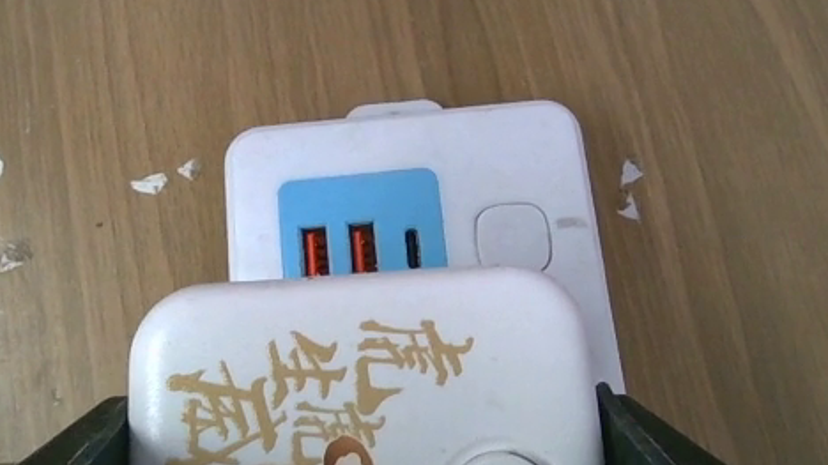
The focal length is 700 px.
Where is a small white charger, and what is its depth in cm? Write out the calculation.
Position in the image: (397, 186)
Endpoints: (229, 246), (600, 246)
Span in pixels = 600 - 229 = 371 px
Real span: about 7.7 cm
Depth = focal length * real span / span in pixels = 700 * 7.7 / 371 = 14.5 cm
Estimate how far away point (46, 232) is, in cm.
17.8
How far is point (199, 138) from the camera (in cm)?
18.3
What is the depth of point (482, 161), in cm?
14.7
